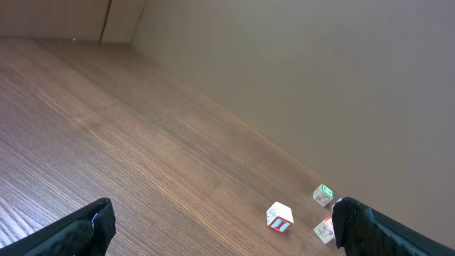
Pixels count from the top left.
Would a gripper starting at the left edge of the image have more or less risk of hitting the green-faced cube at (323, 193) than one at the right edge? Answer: less
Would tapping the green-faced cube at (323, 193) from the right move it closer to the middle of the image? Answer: yes
